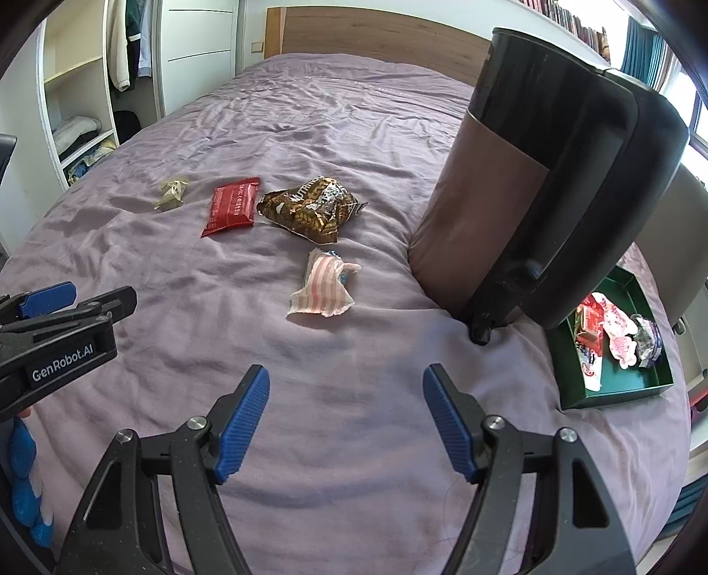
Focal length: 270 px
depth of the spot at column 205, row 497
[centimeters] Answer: 4.6 centimeters
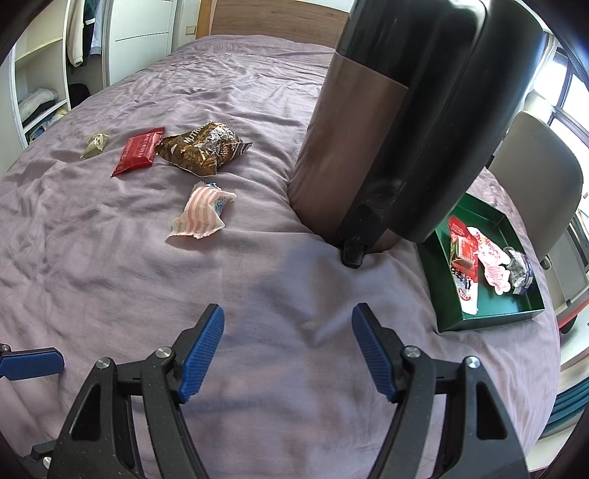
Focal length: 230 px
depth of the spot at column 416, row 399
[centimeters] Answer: 4.9 centimeters
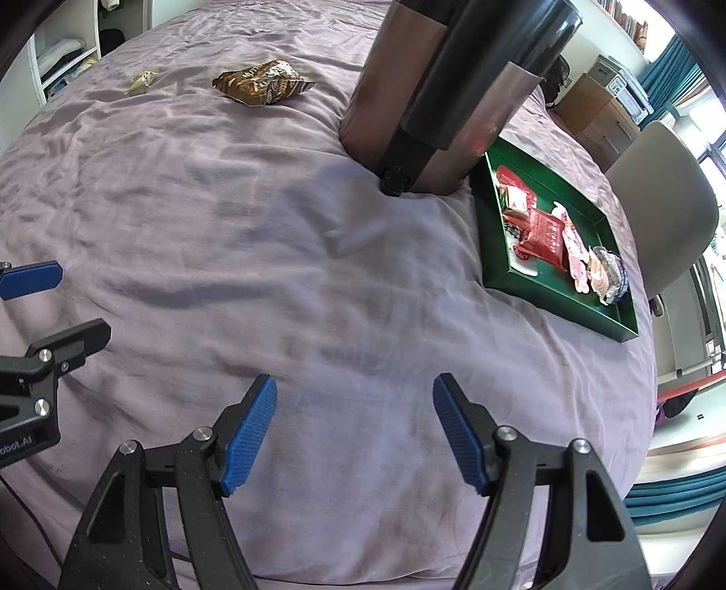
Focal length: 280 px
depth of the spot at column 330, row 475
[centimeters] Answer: 13.5 centimeters
